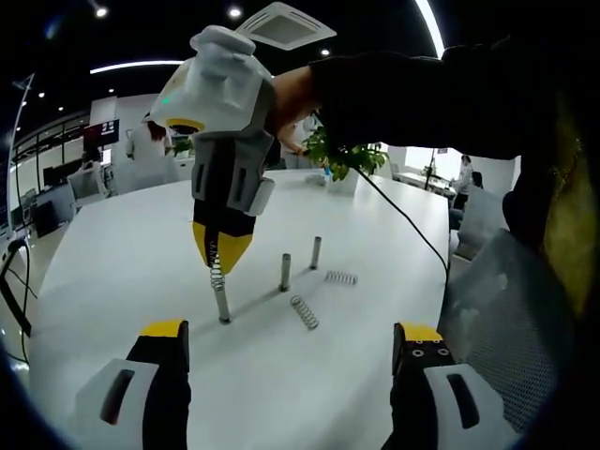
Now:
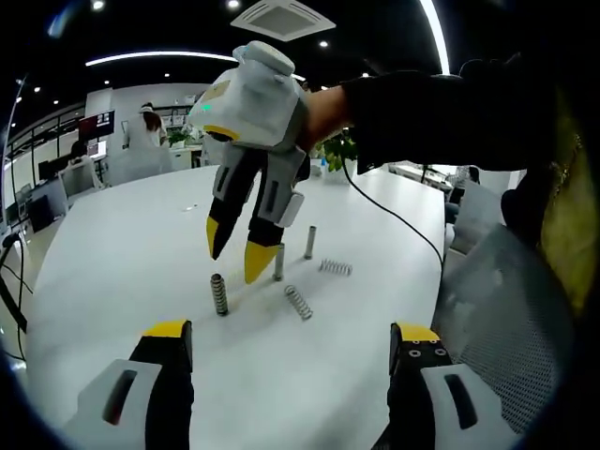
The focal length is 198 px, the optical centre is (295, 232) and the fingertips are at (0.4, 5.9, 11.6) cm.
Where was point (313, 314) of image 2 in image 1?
[319, 323]
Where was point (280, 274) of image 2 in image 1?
[286, 284]
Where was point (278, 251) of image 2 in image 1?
[284, 261]
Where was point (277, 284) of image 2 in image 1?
[283, 294]
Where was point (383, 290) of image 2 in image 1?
[388, 298]
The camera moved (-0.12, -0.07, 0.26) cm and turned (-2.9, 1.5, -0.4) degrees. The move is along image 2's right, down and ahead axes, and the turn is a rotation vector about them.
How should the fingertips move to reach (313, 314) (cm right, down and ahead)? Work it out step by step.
In image 1: (319, 323)
Lens distortion: small
Corrected for the turn = (319, 323) rotated by (2.9, -1.5, 0.4) degrees = (313, 311)
Shift in y = 311 - 314 = -3 px, too small to triangulate
Depth ≈ 23.3 cm
Right of the camera ≈ 2.3 cm
Down from the camera ≈ 10.2 cm
Offset = (right, down, depth) - fingertips = (2.3, 10.2, 23.3) - (0.4, 5.9, 11.6) = (1.9, 4.3, 11.7) cm
Would the fingertips close on that exact spot? no
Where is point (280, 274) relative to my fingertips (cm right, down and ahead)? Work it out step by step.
In image 1: (286, 284)
Lens distortion: small
Corrected for the turn = (286, 284) rotated by (2.9, -1.5, 0.4) degrees = (281, 273)
Shift in x = 281 - 280 = 1 px, too small to triangulate
Depth ≈ 28.0 cm
Right of the camera = (x - centre x) · depth / focal length = (280 - 295) · 28.0 / 198 = -2.1 cm
Down from the camera = (y - centre y) · depth / focal length = (274 - 232) · 28.0 / 198 = 5.9 cm
Offset = (right, down, depth) - fingertips = (-2.1, 5.9, 28.0) - (0.4, 5.9, 11.6) = (-2.5, 0.0, 16.4) cm
Would the fingertips close on that exact spot? no
